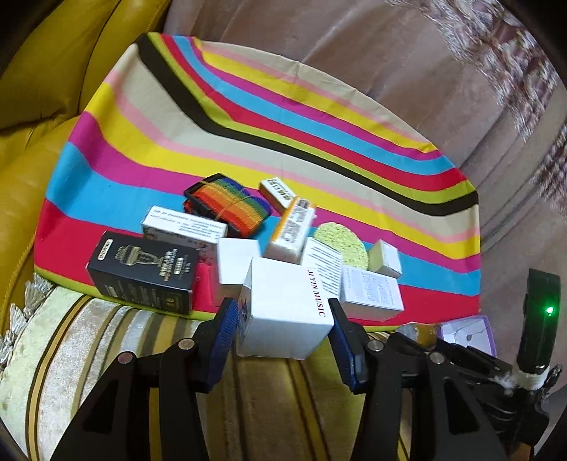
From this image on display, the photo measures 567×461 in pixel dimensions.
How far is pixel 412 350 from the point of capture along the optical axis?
0.125m

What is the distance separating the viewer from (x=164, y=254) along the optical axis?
0.463 ft

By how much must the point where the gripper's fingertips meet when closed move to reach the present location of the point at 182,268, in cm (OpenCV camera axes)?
(-6.7, -1.8, 1.0)

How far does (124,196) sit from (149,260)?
12.5 cm

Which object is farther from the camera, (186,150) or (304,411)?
(186,150)

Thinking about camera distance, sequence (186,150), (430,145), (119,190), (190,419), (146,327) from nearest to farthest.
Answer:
(190,419), (146,327), (119,190), (186,150), (430,145)

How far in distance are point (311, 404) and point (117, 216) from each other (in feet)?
0.787

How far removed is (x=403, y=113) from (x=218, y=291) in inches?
30.28

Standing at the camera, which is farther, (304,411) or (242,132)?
(242,132)

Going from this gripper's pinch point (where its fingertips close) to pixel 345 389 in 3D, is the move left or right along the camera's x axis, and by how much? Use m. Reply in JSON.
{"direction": "right", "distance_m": 0.045}

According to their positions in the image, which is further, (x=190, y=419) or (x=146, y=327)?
(x=146, y=327)

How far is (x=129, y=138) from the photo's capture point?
0.217 metres

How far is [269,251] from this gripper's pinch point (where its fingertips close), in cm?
5.6

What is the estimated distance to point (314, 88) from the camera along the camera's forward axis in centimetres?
49.2

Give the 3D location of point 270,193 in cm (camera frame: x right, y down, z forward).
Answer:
(-1.1, -6.3, 26.8)

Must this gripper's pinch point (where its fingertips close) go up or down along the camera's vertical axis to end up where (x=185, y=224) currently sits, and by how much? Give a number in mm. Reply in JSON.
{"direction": "up", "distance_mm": 51}

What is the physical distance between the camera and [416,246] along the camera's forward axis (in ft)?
1.224

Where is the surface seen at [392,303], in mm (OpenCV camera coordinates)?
(117, 62, 200)

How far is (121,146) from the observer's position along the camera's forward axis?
0.209 metres

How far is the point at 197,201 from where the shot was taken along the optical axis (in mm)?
196

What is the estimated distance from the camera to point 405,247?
1.150 ft

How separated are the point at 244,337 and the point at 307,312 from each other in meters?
0.032

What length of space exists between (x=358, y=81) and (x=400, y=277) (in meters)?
0.579

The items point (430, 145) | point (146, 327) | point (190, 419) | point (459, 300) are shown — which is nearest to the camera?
point (190, 419)

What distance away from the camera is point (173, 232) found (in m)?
0.163

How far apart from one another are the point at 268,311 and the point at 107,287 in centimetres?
12.9

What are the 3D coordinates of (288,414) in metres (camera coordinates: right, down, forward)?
(0.005, 0.096, 0.096)
